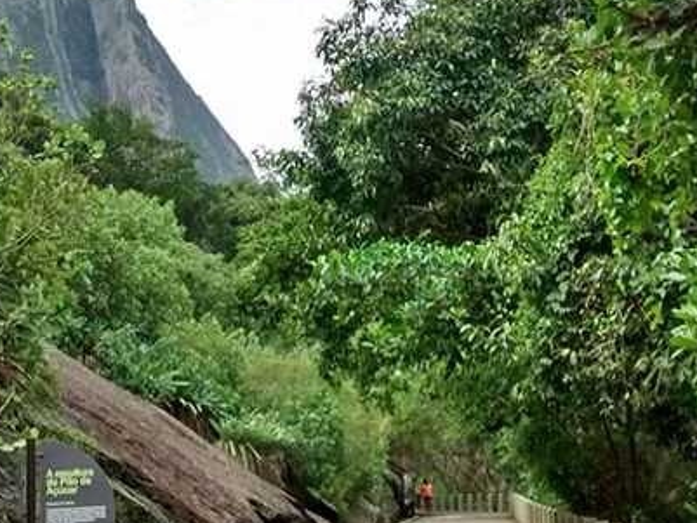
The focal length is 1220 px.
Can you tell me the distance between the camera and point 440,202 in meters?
16.7

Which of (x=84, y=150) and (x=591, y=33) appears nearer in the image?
(x=591, y=33)

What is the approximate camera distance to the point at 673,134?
21.0 feet

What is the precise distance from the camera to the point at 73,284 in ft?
63.4

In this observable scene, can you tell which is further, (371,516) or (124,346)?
(371,516)

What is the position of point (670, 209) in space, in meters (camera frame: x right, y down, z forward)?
(1.97, -0.32, 7.41)

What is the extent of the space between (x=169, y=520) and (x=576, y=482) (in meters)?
16.7

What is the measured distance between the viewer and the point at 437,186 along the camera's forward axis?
16.8m

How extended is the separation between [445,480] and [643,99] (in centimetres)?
6275

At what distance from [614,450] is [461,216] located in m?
6.69

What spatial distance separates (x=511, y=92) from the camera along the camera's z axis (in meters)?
16.0

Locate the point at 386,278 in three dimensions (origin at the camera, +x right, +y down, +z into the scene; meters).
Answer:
(0.44, 0.20, 14.11)

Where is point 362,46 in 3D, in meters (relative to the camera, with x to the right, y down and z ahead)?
(0.20, -3.10, 17.55)

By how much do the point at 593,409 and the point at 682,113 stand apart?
9.29 metres

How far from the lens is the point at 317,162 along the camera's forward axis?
17538 millimetres

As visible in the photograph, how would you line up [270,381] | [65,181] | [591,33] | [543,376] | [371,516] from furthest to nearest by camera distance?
[371,516], [270,381], [543,376], [65,181], [591,33]

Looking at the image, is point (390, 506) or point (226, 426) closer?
point (226, 426)

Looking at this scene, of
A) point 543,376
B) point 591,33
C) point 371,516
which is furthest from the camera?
point 371,516

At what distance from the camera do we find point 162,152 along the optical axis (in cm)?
4961

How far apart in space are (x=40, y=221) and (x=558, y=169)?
5.55 meters

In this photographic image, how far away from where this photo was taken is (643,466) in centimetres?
2227

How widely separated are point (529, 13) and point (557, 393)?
6.38 metres

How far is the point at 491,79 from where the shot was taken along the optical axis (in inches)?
647
